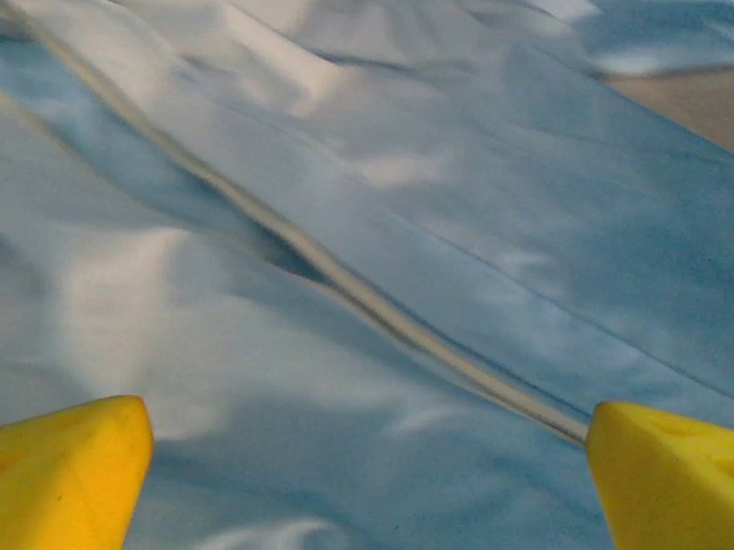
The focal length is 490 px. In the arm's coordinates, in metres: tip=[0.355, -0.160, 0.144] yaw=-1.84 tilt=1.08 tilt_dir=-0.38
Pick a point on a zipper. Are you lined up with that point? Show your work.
Zipper: at (373, 310)
Where the gripper would land if it went straight down: (309, 498)
Offset right in the image ≈ 0.023 m
Offset up in the image ≈ 0.078 m
Image right, in the arm's axes = (cos(yaw), sin(yaw)) = (cos(-1.84), sin(-1.84)) = (-0.266, -0.964)
Image up, in the arm's axes = (-sin(yaw), cos(yaw)) = (0.964, -0.266)
Move = offset right · image right + offset up · image up = 0.023 · (-0.266, -0.964) + 0.078 · (0.964, -0.266) = (0.069, -0.043) m
New position = tip + move = (0.355, -0.160) + (0.069, -0.043) = (0.424, -0.203) m
Distance to move = √(0.069² + (-0.043)²) = 0.081 m
Lined up (within 0.02 m)? 0.081 ≥ 0.02, so no
